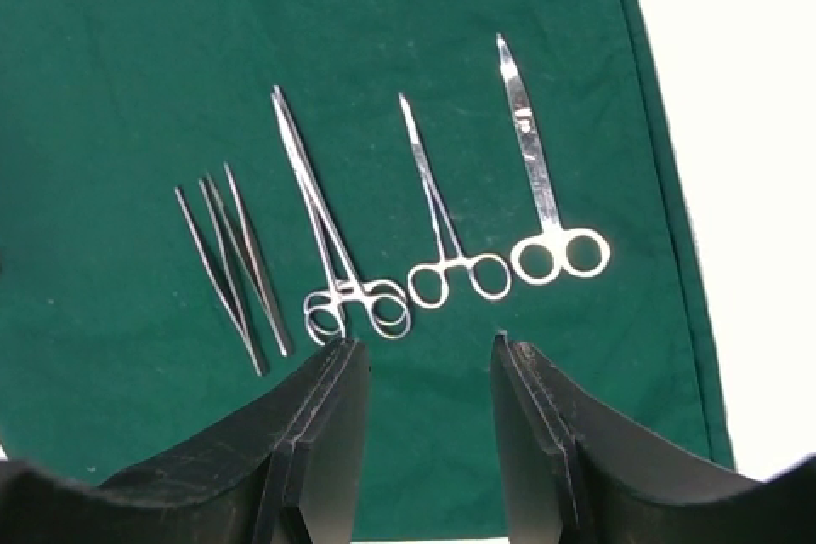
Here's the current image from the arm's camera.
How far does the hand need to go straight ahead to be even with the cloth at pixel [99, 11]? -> about 11.6 in
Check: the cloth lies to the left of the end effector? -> yes
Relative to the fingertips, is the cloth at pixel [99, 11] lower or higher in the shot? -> higher
